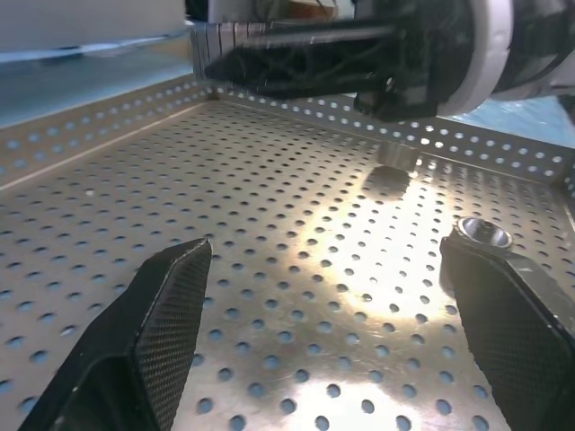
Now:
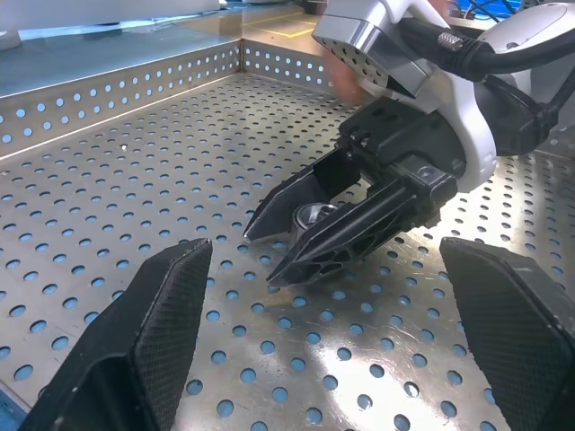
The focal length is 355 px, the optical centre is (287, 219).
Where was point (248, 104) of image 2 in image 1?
[224, 136]
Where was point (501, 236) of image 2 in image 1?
hidden
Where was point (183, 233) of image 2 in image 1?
hidden
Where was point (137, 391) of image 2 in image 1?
on the gripper
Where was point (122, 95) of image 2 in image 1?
[88, 131]
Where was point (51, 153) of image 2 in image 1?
[8, 201]
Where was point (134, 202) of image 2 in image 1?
[107, 257]
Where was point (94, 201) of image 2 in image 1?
[61, 259]
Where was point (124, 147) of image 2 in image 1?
[92, 191]
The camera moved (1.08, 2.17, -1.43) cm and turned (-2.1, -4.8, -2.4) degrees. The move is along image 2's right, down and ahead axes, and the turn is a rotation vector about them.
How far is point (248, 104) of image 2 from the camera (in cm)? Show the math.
Same point in image 1: (224, 136)
Lens distortion: small
Corrected for the turn = (224, 136) rotated by (2.1, 4.8, 2.4) degrees = (258, 121)
Parallax in y = 121 - 104 = 17 px
Pixels from centre = 121 - 219 = -98 px
Depth = (focal length × move down - pixels from centre × move ahead) / parallax = (355 × 2.17 - (-98) × (-1.43)) / 17 = (770.35 - 140.14) / 17 = 630.21 / 17 = 37.1 cm
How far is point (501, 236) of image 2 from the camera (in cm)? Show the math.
Same point in image 1: hidden, so can't triangulate
Estimated depth ≈ 23.4 cm
